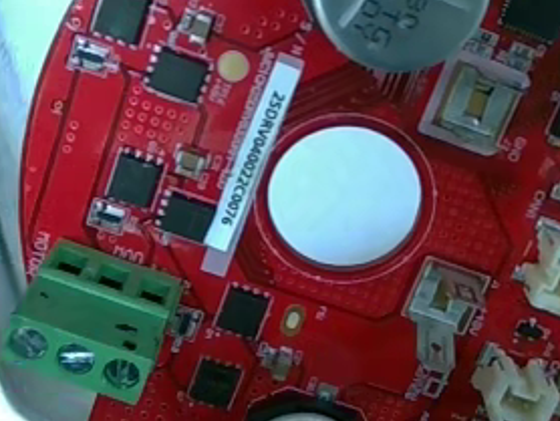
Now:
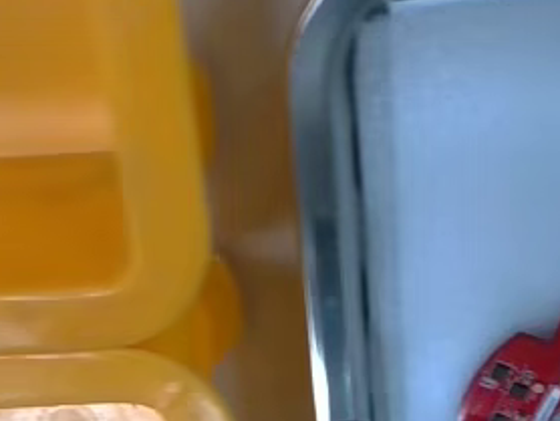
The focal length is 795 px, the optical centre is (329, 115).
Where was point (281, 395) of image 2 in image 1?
out of view
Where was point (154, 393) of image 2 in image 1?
out of view
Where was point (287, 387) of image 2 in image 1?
out of view
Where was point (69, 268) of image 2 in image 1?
out of view
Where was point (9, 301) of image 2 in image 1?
out of view
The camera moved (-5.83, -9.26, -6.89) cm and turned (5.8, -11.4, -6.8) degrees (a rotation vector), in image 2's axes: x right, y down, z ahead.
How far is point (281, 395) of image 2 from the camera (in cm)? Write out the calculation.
Same point in image 1: out of view, so can't triangulate
Depth by eye ≈ 25.8 cm
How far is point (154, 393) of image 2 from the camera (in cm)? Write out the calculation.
Same point in image 1: out of view, so can't triangulate
Depth by eye ≈ 17.6 cm
